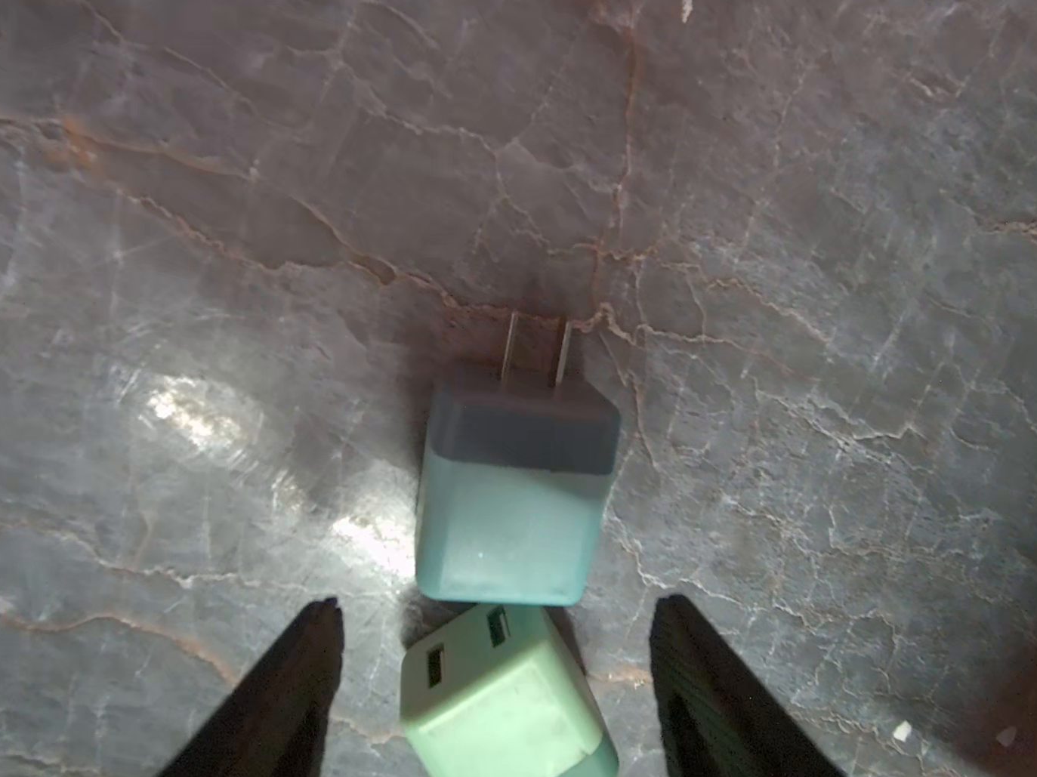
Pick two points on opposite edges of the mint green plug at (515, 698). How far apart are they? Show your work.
Real span: about 4.7 cm
Edges: (400, 698), (593, 698)
Apparent span = 593 - 400 = 193 px
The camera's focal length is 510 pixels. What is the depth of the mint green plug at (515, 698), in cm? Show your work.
Distance from the camera = focal length * real span / apparent span = 510 * 4.7 / 193 = 12.4 cm
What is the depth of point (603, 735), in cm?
12.7
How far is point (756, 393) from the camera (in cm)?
14.6
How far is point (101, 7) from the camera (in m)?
0.105
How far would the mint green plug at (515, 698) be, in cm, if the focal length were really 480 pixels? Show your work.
Distance from the camera = focal length * real span / apparent span = 480 * 4.7 / 193 = 11.7 cm
